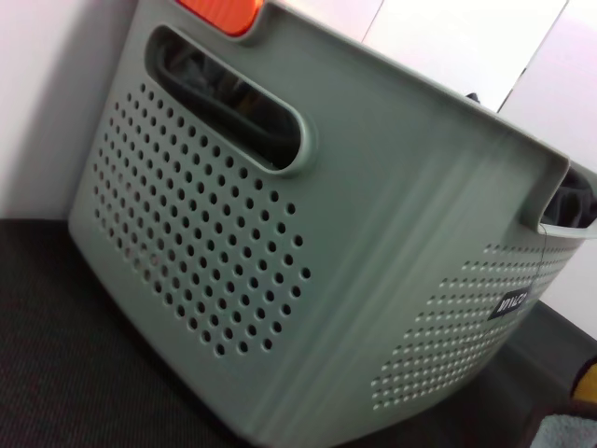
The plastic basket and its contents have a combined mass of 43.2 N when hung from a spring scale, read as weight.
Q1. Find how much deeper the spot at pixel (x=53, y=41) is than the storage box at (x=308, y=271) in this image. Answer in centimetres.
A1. 7.8 centimeters

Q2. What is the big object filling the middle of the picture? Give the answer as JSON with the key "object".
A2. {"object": "grey-green plastic basket with small round holes"}

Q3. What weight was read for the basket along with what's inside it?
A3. 43.2 N

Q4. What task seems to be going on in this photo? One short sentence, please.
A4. No clear task can be made out from this view.

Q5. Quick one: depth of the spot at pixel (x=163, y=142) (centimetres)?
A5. 29.0 centimeters

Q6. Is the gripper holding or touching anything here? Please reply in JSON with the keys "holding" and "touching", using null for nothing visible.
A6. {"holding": null, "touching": null}

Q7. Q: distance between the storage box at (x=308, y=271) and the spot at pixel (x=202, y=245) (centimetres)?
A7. 5.8 centimeters

